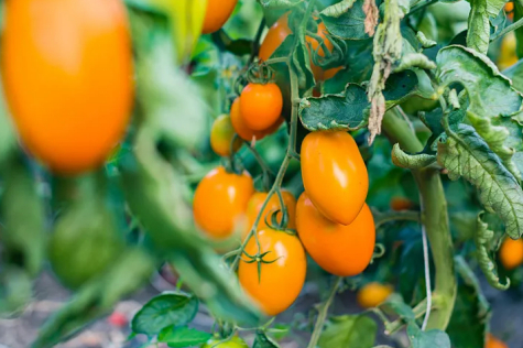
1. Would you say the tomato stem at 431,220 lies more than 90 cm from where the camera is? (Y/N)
N
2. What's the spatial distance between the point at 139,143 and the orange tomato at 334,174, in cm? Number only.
19.4
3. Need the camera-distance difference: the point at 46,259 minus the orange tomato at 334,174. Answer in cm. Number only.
-15.8
